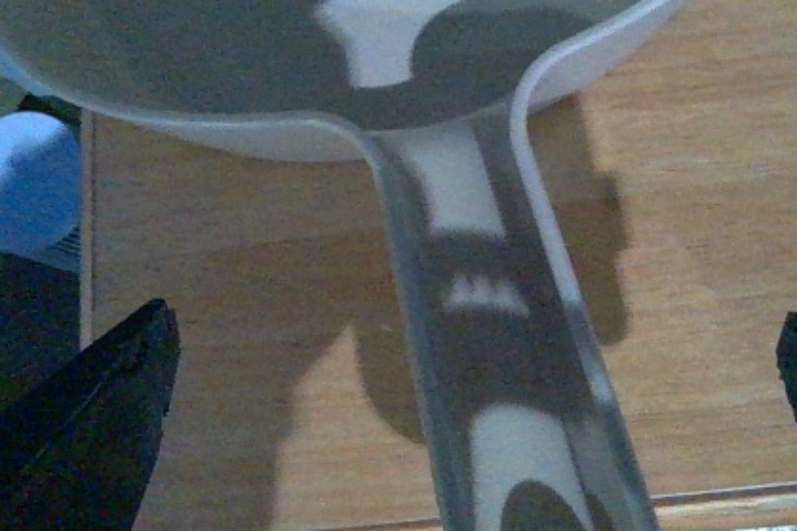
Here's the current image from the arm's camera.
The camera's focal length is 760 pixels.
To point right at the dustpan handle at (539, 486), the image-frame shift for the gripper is down.
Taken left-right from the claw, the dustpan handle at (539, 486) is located 12 mm right.
